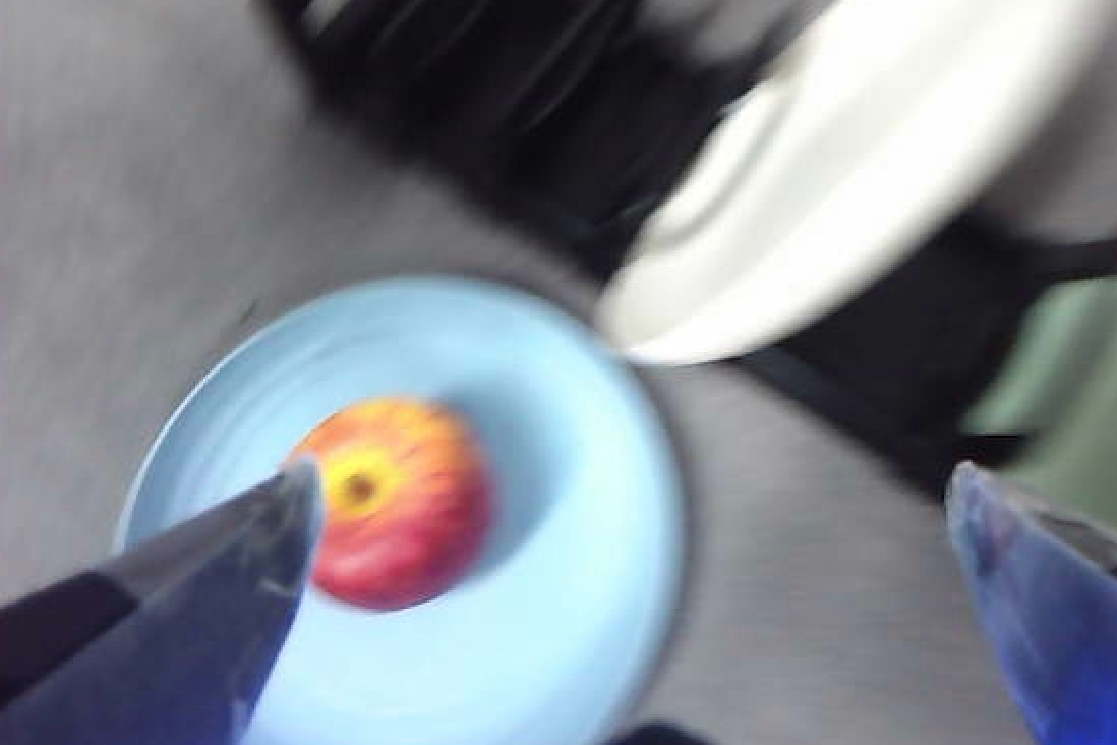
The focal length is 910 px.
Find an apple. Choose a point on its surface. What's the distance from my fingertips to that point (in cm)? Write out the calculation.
Where the fingertips would meet: at (642, 489), depth ≈ 13.4 cm
Apple: at (387, 501), depth ≈ 28.4 cm
Ahead = object depth - fingertip depth = 28.4 - 13.4 = 15.0 cm
Right of the fingertips ≈ -7.9 cm
Down from the fingertips ≈ 3.3 cm
Distance = √(ahead² + right² + down²) = √(15.0² + (-7.9)² + 3.3²) = 17.3 cm
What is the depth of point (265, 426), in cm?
36.3
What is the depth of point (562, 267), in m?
0.390
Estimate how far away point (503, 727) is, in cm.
6.7
